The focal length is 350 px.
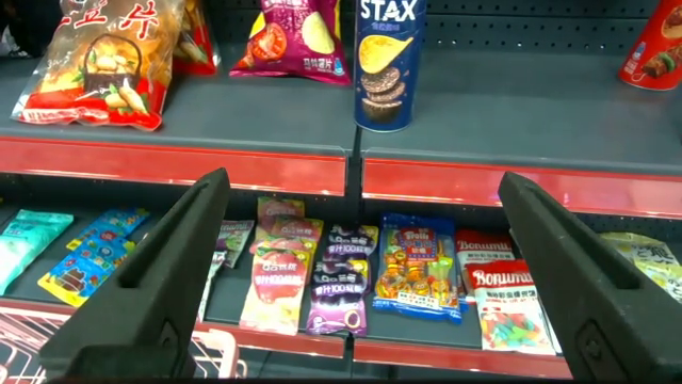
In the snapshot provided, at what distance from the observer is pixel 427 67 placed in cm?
51.8

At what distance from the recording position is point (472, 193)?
1.141 ft

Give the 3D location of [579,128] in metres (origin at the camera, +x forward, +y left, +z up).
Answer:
(0.388, -0.260, 0.075)

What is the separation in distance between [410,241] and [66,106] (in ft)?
1.980

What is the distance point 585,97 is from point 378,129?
28.1 cm

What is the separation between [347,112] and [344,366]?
0.484m

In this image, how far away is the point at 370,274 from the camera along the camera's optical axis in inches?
27.76

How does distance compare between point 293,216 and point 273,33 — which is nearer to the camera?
point 273,33

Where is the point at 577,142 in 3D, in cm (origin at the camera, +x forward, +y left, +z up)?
(36.6, -24.3, 5.6)

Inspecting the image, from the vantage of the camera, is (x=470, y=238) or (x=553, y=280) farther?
(x=470, y=238)

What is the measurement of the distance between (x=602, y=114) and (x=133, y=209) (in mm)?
967

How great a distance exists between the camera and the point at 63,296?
71.5cm

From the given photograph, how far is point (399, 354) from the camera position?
62.9cm

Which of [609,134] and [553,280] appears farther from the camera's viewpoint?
[609,134]

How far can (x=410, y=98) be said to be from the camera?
0.369m

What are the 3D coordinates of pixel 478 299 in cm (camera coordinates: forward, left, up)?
(66.6, -25.6, -19.4)

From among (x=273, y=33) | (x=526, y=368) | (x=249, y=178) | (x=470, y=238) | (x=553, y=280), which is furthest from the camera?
(x=470, y=238)

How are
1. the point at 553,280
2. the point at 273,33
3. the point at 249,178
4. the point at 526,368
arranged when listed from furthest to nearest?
the point at 526,368
the point at 273,33
the point at 249,178
the point at 553,280

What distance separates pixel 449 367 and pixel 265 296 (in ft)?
1.175

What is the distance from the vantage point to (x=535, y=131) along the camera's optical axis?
38.2cm

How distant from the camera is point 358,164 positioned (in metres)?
0.368

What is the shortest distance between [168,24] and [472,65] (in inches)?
16.32

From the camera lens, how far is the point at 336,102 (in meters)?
0.433
